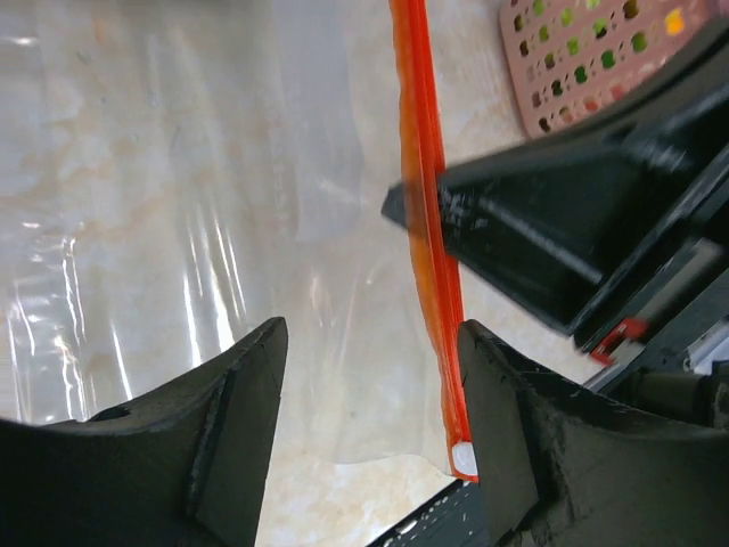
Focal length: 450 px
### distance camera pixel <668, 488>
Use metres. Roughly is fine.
0.05 metres

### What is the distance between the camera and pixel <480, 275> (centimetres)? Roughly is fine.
16 centimetres

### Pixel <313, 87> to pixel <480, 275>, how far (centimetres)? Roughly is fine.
21 centimetres

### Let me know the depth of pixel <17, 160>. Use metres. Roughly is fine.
0.22 metres

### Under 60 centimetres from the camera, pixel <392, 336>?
yes

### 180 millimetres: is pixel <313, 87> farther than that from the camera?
yes

